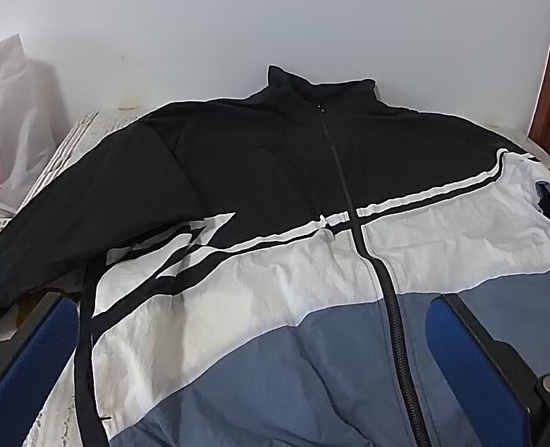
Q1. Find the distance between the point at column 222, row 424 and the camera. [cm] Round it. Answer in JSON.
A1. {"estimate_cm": 28}

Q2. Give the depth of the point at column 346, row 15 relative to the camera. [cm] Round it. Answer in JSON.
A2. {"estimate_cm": 66}

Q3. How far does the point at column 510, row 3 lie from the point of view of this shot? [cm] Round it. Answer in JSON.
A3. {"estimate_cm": 65}

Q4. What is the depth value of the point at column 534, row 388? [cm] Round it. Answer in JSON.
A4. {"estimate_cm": 7}

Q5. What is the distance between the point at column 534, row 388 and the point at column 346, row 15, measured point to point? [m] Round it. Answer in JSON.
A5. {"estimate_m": 0.72}

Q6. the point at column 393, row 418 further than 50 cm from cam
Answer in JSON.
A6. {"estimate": false}

